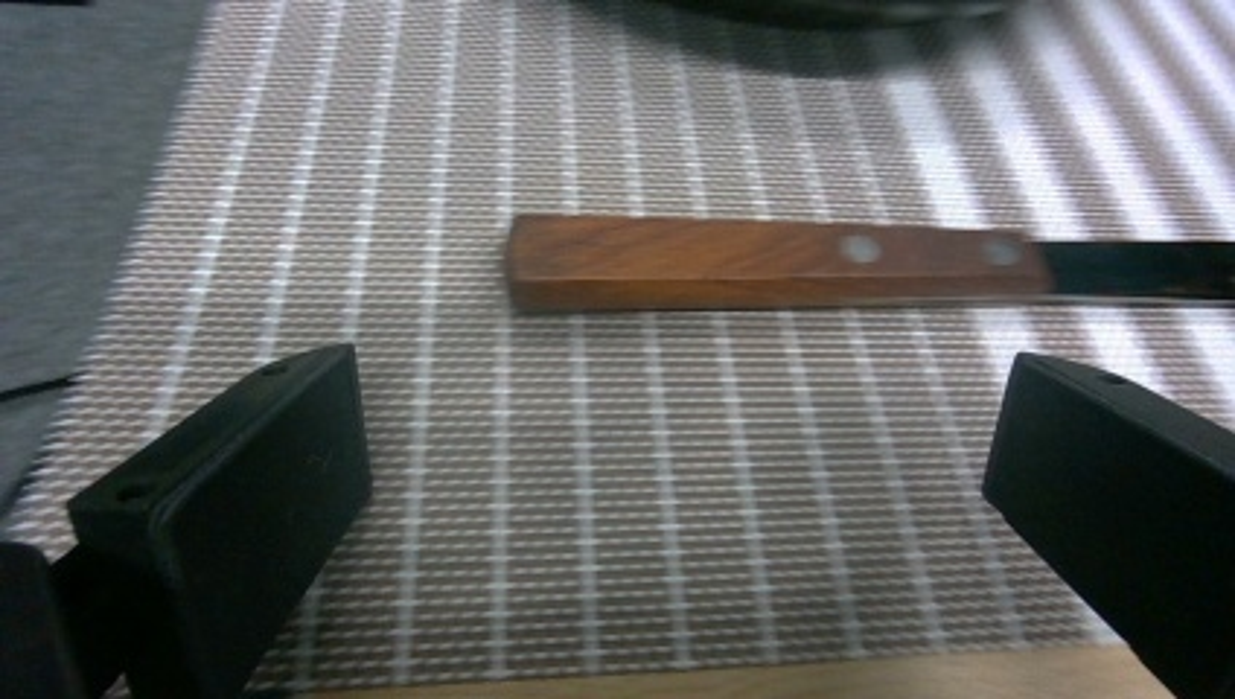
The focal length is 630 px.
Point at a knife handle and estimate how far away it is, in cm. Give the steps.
Pixel: (589, 263)
Edge pixels: (508, 263), (1044, 263)
Size in pixels = 1044 − 508 = 536 px
Actual size ≈ 10.1 cm
Distance = focal length × actual size ÷ size in pixels = 630 × 10.1 ÷ 536 = 11.9 cm
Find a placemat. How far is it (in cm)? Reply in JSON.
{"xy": [674, 496], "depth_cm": 9.9}
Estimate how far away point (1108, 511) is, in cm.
7.0
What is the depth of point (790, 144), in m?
0.138
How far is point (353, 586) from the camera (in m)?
0.089
